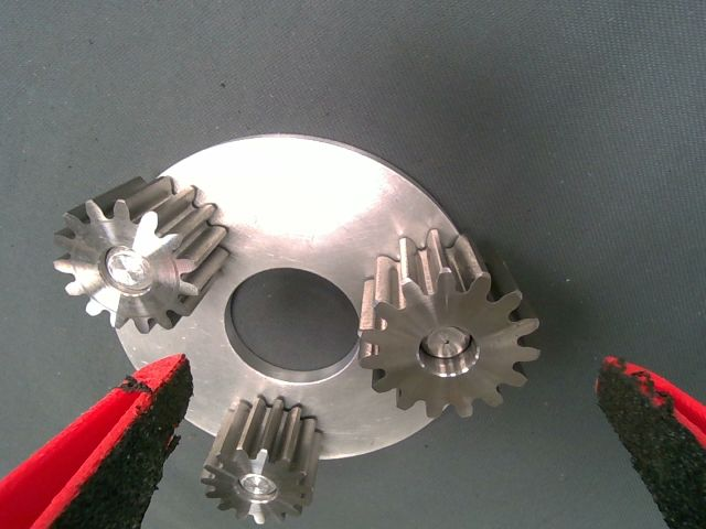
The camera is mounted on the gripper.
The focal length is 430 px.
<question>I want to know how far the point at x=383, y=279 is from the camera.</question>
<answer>0.125 m</answer>
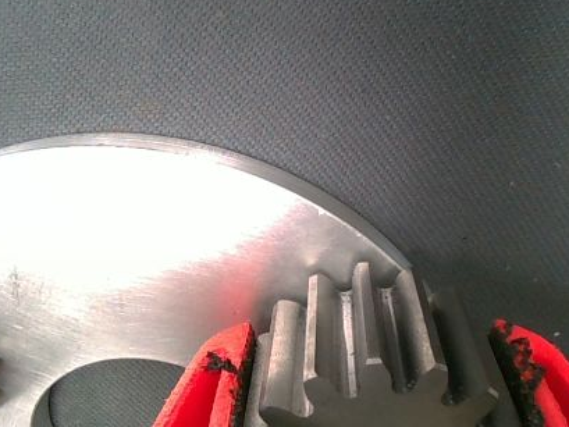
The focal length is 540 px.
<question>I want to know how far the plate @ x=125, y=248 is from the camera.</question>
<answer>0.100 m</answer>
